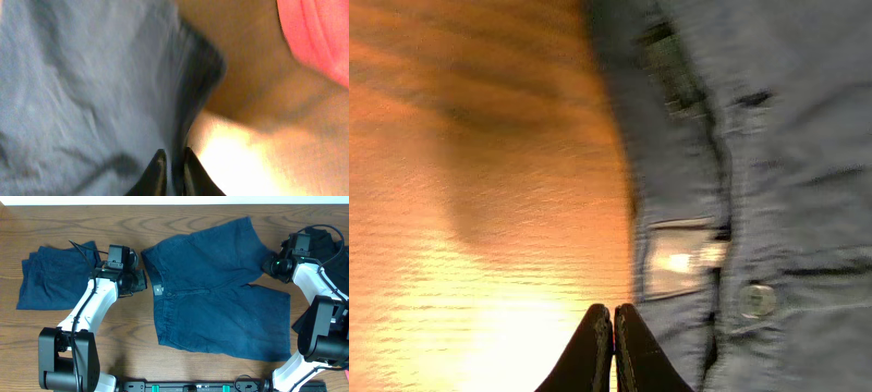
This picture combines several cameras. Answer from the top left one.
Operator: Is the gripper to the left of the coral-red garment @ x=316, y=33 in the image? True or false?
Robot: true
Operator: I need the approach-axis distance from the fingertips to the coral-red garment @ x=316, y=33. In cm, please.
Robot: Along the gripper's pointing direction, the coral-red garment @ x=316, y=33 lies ahead of the fingertips by 3.4 cm.
